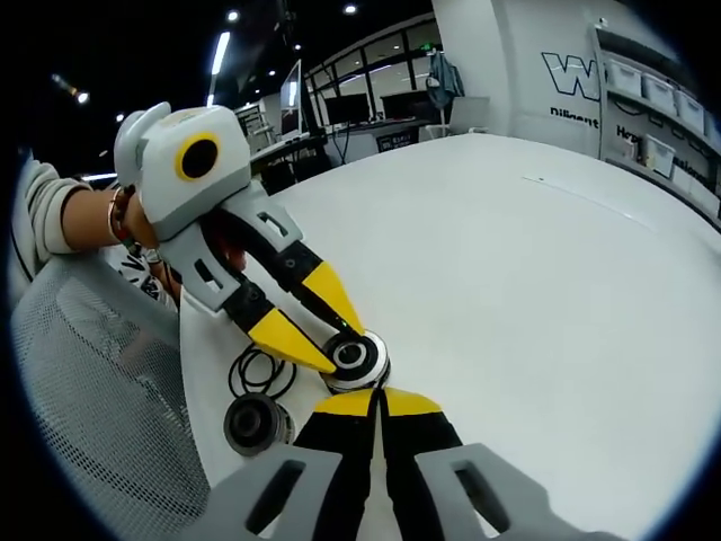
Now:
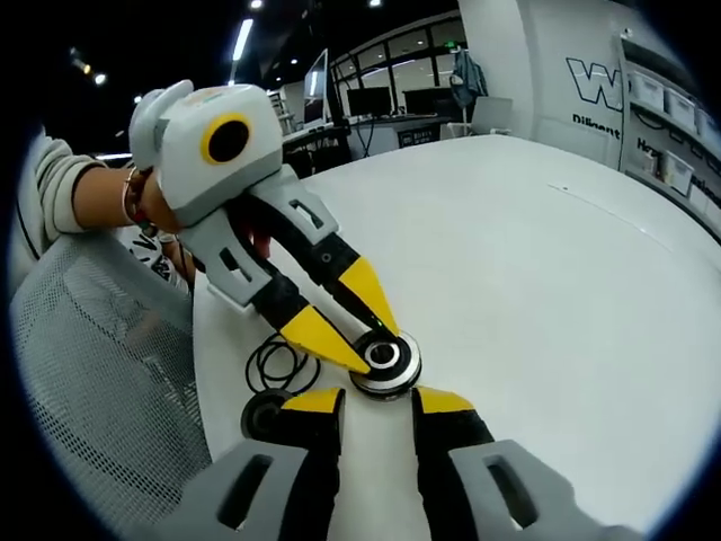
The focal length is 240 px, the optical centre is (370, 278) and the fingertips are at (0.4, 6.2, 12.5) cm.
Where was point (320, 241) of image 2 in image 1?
[285, 249]
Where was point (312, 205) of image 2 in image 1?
[278, 216]
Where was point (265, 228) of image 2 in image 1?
[235, 239]
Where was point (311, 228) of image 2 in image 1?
[277, 237]
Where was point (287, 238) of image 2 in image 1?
[256, 248]
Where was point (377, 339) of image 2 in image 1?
[345, 340]
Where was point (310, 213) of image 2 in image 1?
[277, 224]
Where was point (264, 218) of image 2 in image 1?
[234, 230]
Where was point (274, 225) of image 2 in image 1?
[244, 237]
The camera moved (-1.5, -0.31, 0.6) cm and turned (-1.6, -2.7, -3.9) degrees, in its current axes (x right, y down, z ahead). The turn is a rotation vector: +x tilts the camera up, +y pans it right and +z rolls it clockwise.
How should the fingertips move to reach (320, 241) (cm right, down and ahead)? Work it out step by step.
Match in image 1: (285, 249)
Lens distortion: too large to triangulate
Depth by eye ≈ 13.1 cm
Right of the camera = (x − centre x) × depth ÷ focal length = (320 − 370) × 13.1 ÷ 240 = -2.7 cm
Down from the camera = (y − centre y) × depth ÷ focal length = (241 − 278) × 13.1 ÷ 240 = -2.0 cm
Offset = (right, down, depth) − fingertips = (-2.7, -2.0, 13.1) − (0.4, 6.2, 12.5) = (-3.1, -8.2, 0.6) cm
Would the fingertips close on that exact spot? no
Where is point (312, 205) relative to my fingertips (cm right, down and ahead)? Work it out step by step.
Match in image 1: (278, 216)
Lens distortion: too large to triangulate
Depth by eye ≈ 13.6 cm
Right of the camera ≈ -3.5 cm
Down from the camera ≈ -4.3 cm
Offset = (right, down, depth) − fingertips = (-3.5, -4.3, 13.6) − (0.4, 6.2, 12.5) = (-3.9, -10.5, 1.1) cm
Would the fingertips close on that exact spot? no
